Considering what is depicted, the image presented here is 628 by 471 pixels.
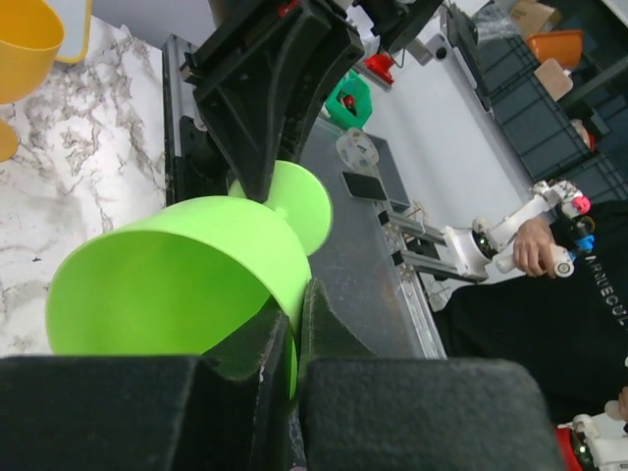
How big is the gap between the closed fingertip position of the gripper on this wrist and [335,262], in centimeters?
58.5

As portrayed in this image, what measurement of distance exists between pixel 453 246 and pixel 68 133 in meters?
0.909

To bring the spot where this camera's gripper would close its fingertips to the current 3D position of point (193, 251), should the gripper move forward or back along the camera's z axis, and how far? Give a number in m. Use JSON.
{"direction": "forward", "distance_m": 0.030}

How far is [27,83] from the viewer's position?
0.343 metres

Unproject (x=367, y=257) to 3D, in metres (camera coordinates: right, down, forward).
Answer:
(0.107, 0.037, 0.818)

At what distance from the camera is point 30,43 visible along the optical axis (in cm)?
35.5

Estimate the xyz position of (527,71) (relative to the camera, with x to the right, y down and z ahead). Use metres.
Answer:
(1.284, -1.034, 2.325)

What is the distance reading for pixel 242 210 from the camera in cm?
15.0

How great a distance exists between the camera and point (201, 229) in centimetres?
11.9

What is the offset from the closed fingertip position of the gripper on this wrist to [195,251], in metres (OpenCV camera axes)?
(-0.050, -0.014, 0.030)

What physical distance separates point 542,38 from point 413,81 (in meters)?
0.876

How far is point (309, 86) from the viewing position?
0.255 metres

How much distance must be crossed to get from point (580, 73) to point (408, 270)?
2200 mm

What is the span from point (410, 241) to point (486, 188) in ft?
5.711

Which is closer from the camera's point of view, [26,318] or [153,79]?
[26,318]

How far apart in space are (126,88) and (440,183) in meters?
2.393

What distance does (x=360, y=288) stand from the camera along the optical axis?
747 mm

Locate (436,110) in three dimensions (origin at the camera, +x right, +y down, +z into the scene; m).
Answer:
(0.856, -0.935, 2.758)

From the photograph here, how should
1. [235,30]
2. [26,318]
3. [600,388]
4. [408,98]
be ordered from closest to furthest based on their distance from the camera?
[235,30] < [26,318] < [600,388] < [408,98]

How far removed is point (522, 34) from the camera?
238.2 cm

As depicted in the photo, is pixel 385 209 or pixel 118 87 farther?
pixel 385 209

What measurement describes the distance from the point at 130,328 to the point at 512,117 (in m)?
2.668

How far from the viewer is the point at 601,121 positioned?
216.9 centimetres

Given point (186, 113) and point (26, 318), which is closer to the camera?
point (26, 318)

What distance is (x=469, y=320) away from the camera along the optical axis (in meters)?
1.006

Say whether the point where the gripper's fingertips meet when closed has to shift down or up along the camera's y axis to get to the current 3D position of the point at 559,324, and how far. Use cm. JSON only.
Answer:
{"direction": "down", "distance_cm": 17.0}

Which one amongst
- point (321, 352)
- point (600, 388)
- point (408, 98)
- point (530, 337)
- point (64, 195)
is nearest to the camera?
point (321, 352)
